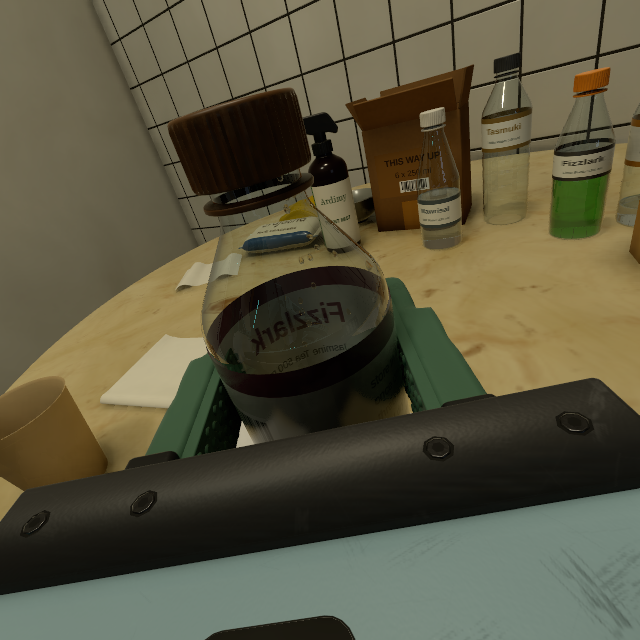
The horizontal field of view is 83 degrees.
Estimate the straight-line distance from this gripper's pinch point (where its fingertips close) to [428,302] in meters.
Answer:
0.30

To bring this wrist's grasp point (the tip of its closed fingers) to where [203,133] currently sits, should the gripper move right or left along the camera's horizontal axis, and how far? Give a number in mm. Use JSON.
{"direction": "left", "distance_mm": 21}

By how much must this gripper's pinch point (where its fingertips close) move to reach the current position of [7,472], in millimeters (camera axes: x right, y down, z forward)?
(-223, 111, 107)

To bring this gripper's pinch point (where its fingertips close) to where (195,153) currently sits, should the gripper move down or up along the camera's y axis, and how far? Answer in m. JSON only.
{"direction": "up", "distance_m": 0.034}

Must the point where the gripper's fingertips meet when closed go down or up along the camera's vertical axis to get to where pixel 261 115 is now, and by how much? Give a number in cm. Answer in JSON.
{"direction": "up", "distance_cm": 4.1}

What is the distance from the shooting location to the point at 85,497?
0.07 metres

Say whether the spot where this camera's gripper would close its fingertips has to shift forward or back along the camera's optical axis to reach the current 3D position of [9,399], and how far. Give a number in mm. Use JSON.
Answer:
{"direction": "forward", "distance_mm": 146}

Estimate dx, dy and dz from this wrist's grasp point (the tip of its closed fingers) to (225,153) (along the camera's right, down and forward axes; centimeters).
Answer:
(-1.7, -3.4, -7.8)

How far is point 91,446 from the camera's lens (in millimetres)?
302

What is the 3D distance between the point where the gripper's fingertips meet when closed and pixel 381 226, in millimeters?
542

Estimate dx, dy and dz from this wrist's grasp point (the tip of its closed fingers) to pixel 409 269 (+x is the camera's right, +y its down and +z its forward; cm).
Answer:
(12.8, -6.9, 35.0)

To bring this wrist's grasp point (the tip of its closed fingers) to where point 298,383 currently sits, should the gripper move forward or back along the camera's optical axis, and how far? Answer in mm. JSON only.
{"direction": "back", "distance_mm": 65}

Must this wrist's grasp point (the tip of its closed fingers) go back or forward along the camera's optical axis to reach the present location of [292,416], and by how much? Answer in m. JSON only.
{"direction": "back", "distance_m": 0.059}

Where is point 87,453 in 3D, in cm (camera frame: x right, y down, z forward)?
(-19.1, 11.0, 29.6)

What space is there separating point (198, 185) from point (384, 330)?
0.06 m

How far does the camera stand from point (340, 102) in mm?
1056

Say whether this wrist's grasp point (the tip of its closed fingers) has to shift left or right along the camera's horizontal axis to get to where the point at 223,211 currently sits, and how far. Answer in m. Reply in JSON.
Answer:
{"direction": "left", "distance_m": 0.019}

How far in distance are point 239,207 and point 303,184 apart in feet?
0.05

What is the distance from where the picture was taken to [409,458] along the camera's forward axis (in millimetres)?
57

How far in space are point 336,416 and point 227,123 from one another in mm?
73
